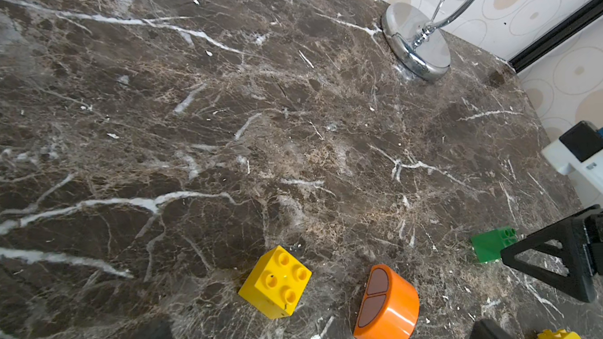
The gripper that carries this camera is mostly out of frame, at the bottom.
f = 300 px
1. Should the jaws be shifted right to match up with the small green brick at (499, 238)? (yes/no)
yes
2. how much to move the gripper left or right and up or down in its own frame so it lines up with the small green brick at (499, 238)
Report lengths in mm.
The gripper should go 216 mm to the right and 143 mm down.
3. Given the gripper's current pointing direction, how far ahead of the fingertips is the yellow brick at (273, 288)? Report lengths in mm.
I'd say 77 mm.
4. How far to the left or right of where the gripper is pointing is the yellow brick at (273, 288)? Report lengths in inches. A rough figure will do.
Just about 1 in to the left.
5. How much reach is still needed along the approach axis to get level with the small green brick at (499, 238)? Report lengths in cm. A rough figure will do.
22 cm.
